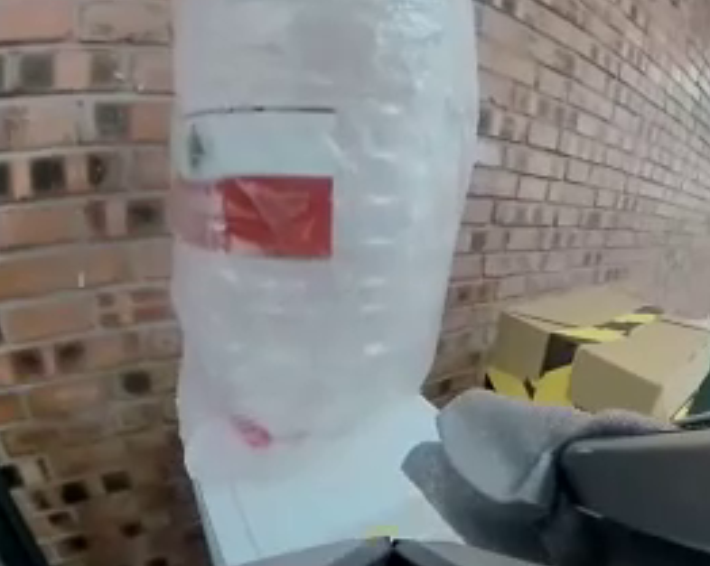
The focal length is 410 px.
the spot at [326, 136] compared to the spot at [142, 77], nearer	spot at [326, 136]
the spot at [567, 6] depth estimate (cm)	73.1
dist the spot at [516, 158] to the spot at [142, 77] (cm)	63.9
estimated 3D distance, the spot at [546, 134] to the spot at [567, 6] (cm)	29.9
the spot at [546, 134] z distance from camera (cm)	77.7
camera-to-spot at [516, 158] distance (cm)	74.7
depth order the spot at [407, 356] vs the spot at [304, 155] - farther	spot at [407, 356]
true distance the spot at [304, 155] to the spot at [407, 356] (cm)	17.8
